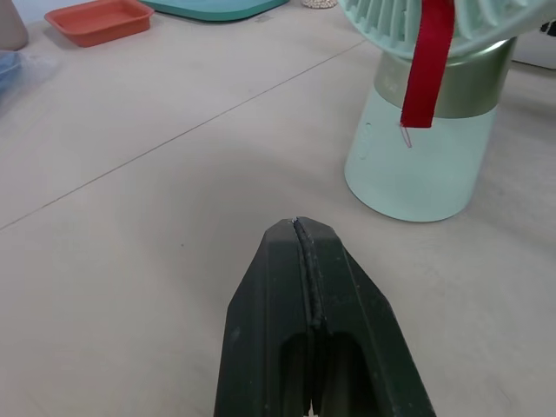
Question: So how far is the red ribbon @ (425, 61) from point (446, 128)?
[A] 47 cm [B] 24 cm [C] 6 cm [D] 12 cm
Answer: C

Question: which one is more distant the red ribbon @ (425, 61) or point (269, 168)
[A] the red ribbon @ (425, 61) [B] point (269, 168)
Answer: B

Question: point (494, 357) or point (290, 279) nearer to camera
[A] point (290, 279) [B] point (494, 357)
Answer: A

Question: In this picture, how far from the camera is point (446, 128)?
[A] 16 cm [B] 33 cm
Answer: A

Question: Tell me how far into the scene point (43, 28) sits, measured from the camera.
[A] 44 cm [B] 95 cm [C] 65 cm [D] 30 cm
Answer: A

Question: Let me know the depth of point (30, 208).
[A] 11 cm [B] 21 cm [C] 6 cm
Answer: B

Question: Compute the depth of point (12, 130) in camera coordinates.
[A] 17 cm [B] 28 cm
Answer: B

